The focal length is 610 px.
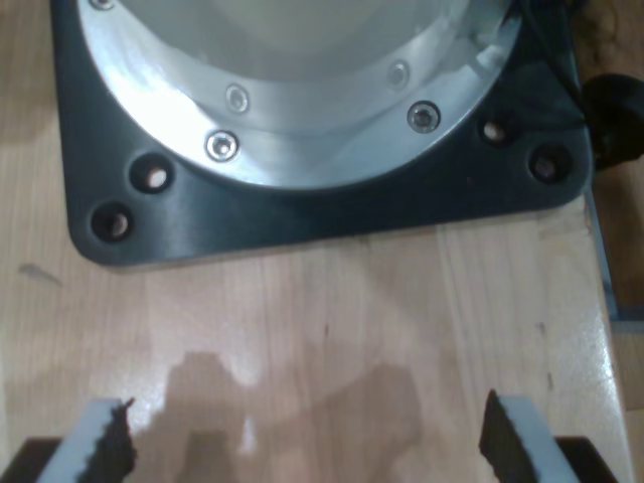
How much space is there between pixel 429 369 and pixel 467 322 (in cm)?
1.7

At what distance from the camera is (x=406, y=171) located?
0.557ft

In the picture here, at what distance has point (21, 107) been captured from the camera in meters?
0.181

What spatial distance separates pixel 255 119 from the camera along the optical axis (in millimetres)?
159

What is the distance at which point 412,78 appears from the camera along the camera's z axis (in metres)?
0.156

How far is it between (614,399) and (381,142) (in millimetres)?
93

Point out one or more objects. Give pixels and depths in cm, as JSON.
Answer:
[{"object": "dark bolted base plate", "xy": [303, 215], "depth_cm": 17.0}]

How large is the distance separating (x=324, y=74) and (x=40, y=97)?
0.294ft

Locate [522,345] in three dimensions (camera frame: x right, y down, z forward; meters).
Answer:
(0.055, 0.027, 0.169)

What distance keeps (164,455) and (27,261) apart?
0.220 feet

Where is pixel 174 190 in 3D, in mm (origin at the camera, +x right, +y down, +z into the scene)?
(-41, -15, 172)

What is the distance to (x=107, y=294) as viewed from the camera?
174 mm

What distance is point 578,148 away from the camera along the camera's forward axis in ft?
0.557

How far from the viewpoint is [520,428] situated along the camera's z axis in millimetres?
116

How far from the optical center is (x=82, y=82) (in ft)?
0.575
